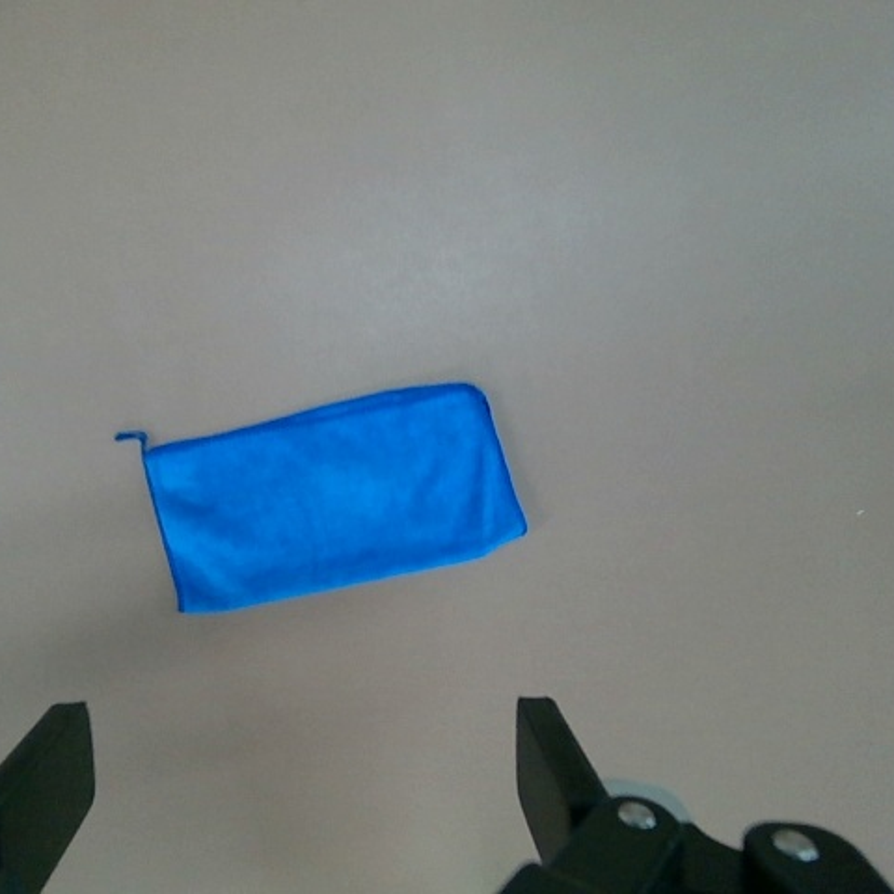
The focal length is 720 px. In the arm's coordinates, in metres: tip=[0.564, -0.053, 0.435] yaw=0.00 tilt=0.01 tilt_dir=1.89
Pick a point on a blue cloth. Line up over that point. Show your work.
Blue cloth: pixel (379, 485)
Where the gripper would land: (336, 466)
Error right in the image ≈ 0.035 m
Error up in the image ≈ -0.015 m
Image right, in the arm's axes = (cos(yaw), sin(yaw)) = (cos(0.00), sin(0.00)) = (1.000, 0.000)
Image up, in the arm's axes = (-sin(yaw), cos(yaw)) = (0.000, 1.000)
Move = error right × image right + error up × image up = 0.035 × (1.000, 0.000) + (-0.015) × (0.000, 1.000) = (0.035, -0.015) m
Goal = tip + move = (0.564, -0.053) + (0.035, -0.015) = (0.599, -0.068) m
Length of the move = √(0.035² + (-0.015)²) = 0.038 m
Already lined up (within 0.02 m)? 0.038 ≥ 0.02, so no
